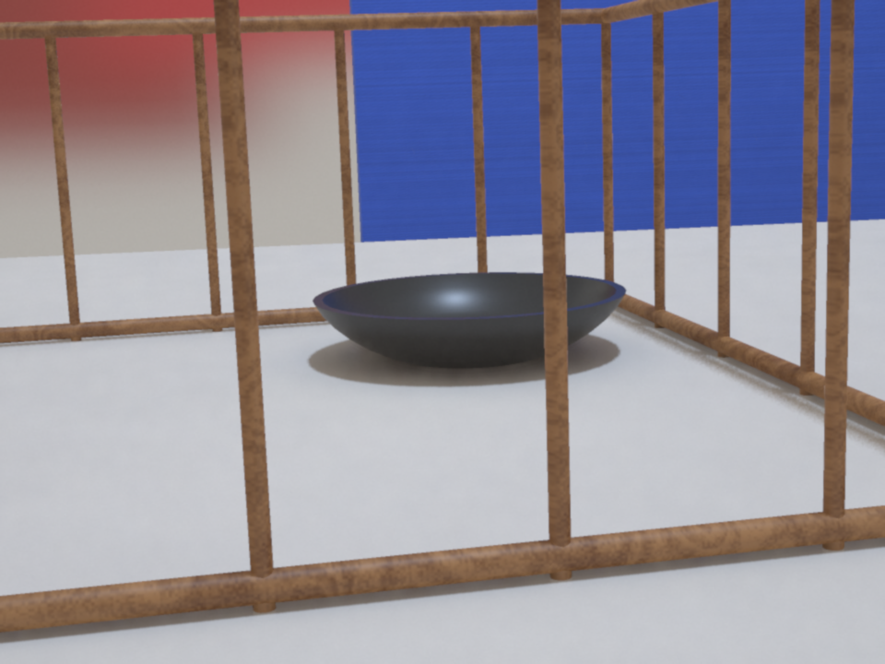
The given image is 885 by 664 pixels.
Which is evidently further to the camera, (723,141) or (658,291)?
(658,291)

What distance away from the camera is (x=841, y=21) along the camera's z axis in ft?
0.672

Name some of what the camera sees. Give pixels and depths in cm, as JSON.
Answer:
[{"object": "bowl", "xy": [463, 301], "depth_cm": 43.7}]

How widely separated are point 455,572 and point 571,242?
1.652ft

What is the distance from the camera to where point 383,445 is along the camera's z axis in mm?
298

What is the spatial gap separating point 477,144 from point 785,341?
5.21 inches

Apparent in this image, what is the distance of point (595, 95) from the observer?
130.2 cm

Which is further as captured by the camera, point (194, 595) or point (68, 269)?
point (68, 269)

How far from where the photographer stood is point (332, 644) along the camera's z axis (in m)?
0.189

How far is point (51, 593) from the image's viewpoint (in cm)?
19.6

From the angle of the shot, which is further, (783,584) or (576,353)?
(576,353)

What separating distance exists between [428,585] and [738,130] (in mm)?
1180

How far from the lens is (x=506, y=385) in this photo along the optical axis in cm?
35.5

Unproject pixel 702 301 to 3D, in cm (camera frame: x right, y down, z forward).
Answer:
(9.7, -1.2, 48.6)

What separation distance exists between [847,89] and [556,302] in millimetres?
58

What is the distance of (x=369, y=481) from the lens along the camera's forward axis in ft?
0.885

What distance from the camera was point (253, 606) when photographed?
203 mm

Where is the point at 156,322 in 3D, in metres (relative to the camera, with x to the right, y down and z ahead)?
(-0.100, -0.003, 0.452)
